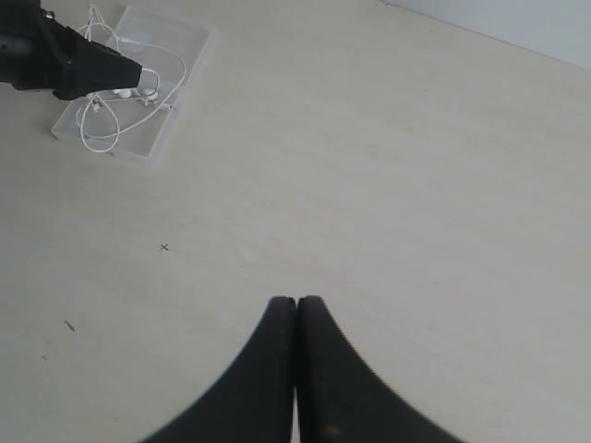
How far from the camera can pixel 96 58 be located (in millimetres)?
354

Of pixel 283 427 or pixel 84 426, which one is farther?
pixel 84 426

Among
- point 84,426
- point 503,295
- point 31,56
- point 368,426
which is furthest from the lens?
point 503,295

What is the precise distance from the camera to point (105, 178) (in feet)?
1.540

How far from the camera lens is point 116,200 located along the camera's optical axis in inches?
18.10

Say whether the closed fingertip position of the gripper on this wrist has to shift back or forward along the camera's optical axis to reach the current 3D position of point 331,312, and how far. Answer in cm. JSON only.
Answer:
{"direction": "forward", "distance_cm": 29.1}

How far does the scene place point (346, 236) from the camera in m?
0.439

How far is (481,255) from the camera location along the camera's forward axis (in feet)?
1.408

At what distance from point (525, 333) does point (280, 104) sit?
326 millimetres

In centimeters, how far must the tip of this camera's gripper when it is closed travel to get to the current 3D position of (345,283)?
30.8

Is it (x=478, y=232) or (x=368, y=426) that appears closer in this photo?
(x=368, y=426)

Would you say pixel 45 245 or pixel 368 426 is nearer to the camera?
pixel 368 426

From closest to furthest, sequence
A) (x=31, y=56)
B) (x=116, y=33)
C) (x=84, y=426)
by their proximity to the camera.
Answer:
(x=31, y=56) < (x=84, y=426) < (x=116, y=33)

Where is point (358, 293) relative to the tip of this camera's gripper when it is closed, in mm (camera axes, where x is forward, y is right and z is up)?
(297, 60, -49)

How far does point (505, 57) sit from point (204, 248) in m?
0.394

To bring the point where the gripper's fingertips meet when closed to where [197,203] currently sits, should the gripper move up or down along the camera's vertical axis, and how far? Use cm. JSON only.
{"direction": "up", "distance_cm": 3.3}

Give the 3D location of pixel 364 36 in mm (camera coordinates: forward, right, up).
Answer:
(534, 82, 196)

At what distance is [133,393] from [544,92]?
507 mm

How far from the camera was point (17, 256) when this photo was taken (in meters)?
0.440

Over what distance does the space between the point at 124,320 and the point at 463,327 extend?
30.2cm

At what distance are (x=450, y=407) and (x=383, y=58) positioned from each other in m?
0.364

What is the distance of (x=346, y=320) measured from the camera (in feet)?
1.338

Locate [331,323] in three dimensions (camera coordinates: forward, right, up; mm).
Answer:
(101, 8, -26)

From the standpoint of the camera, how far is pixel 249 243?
438 mm

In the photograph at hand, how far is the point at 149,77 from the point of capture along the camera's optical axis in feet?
1.687

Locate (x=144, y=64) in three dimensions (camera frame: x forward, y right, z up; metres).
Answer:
(0.522, -0.171, 0.160)

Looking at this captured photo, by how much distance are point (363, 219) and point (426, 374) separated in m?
0.148
